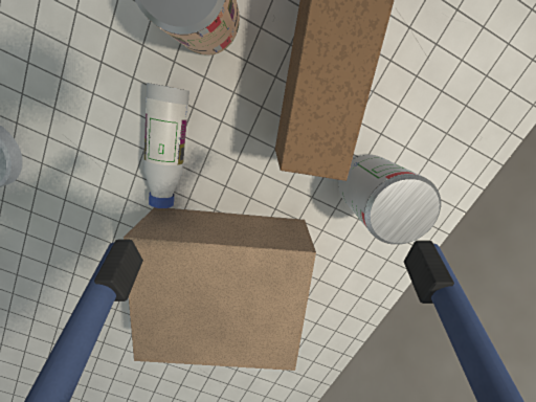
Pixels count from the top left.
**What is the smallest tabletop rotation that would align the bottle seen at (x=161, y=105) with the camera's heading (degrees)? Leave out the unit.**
13

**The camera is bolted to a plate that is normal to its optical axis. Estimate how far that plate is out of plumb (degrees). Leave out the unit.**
70

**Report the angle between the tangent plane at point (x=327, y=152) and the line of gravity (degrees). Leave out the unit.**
90

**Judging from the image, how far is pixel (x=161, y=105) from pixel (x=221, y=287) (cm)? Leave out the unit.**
20.9

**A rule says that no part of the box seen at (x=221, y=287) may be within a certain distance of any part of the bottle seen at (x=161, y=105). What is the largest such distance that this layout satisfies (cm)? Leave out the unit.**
1.3

